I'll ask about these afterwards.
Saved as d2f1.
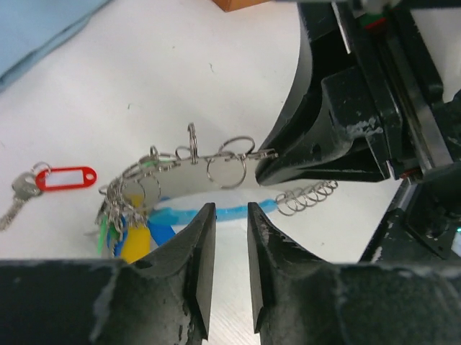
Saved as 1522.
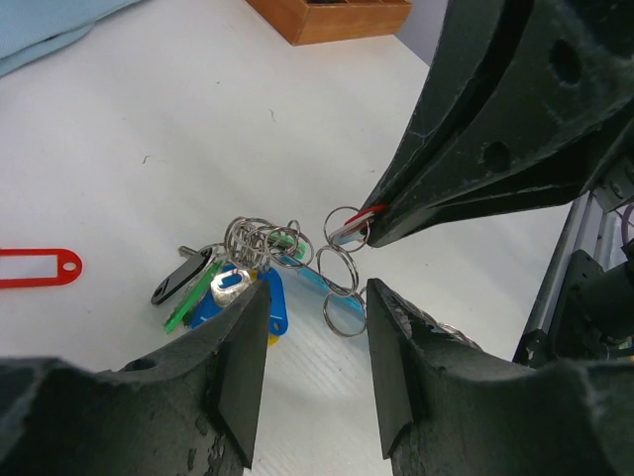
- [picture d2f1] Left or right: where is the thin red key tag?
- Left.
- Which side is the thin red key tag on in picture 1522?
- Left.
